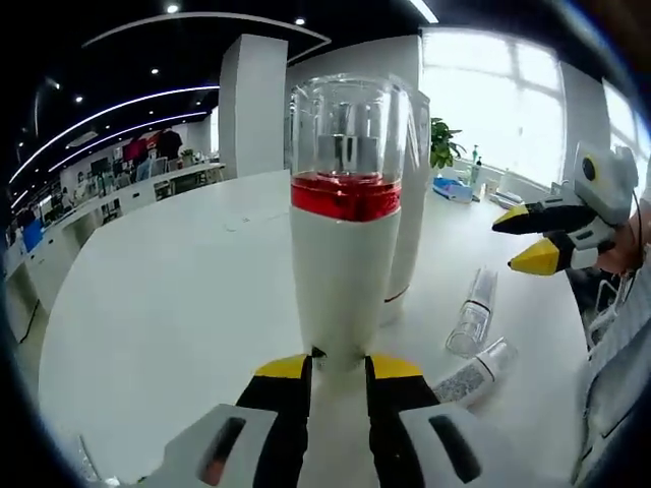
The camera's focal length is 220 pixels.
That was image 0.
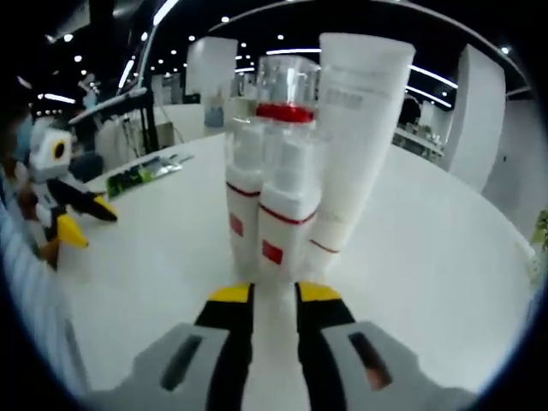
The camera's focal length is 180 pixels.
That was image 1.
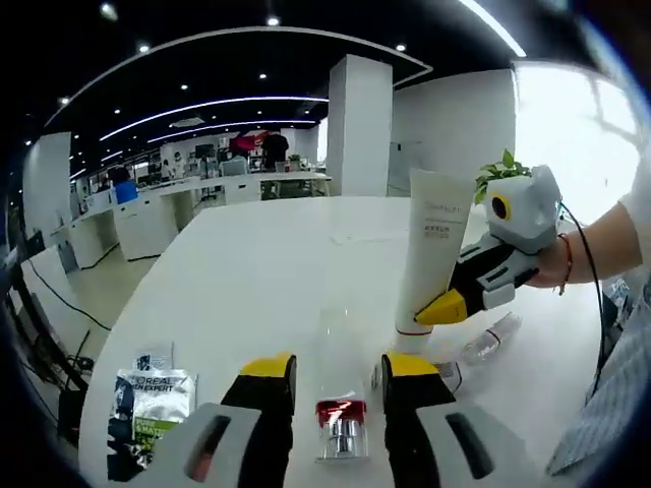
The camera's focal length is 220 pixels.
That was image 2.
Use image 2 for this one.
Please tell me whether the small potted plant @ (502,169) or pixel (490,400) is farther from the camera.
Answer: the small potted plant @ (502,169)
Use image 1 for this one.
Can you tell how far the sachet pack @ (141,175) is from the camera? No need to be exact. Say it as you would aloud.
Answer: two hundred eighty-two millimetres
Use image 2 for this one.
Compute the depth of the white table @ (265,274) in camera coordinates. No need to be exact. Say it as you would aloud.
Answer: three hundred sixty millimetres
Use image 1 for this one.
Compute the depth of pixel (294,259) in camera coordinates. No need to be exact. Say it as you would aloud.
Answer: one hundred ten millimetres
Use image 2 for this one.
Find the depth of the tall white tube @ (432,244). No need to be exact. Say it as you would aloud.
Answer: one hundred fifty-eight millimetres
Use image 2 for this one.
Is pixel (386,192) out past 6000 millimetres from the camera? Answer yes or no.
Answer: no
